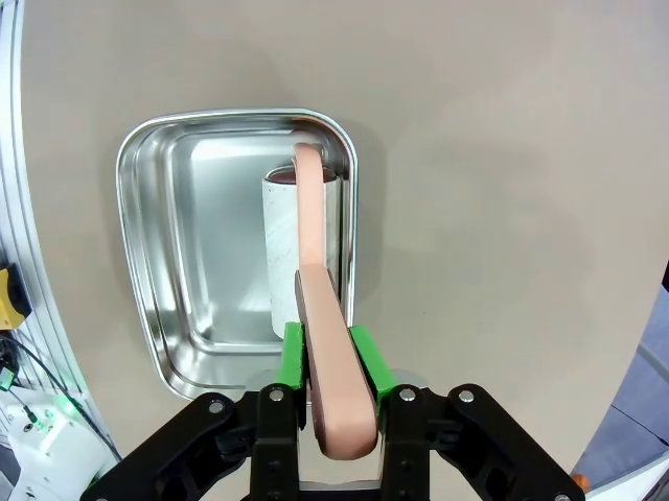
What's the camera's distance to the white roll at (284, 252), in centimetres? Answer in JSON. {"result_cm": 21.2}
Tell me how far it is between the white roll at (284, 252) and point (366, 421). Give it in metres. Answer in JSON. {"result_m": 0.127}
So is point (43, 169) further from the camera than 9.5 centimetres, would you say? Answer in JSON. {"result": true}
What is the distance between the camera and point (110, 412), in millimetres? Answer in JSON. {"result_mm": 309}
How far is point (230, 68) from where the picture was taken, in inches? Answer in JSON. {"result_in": 8.3}
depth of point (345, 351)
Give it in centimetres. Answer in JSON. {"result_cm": 12.6}
